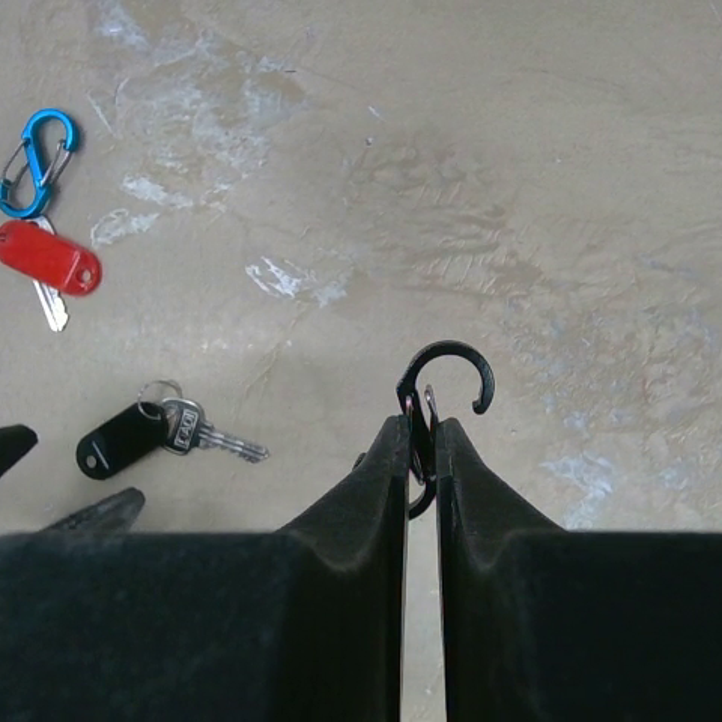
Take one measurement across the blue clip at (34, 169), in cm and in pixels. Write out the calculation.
Real size: about 5.2 cm
Endpoints: (10, 216), (63, 113)
Size in pixels = sqrt((63 - 10)^2 + (216 - 113)^2) = 116 px
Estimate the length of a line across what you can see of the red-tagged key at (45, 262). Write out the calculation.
Real size: about 2.1 cm
Endpoints: (37, 279), (58, 237)
Size in pixels = sqrt((58 - 37)^2 + (279 - 237)^2) = 47 px
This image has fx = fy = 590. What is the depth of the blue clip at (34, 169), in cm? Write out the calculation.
Distance = focal length * real size / size in pixels = 590 * 5.2 / 116 = 26.4 cm
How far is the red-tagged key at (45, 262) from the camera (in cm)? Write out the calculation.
Distance = focal length * real size / size in pixels = 590 * 2.1 / 47 = 26.4 cm
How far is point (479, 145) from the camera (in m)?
0.252
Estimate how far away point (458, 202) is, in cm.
25.4
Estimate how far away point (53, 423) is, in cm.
27.0
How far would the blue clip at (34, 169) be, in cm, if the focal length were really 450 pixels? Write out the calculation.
Distance = focal length * real size / size in pixels = 450 * 5.2 / 116 = 20.2 cm
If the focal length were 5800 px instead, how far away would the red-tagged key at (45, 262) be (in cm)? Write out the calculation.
Distance = focal length * real size / size in pixels = 5800 * 2.1 / 47 = 259.1 cm
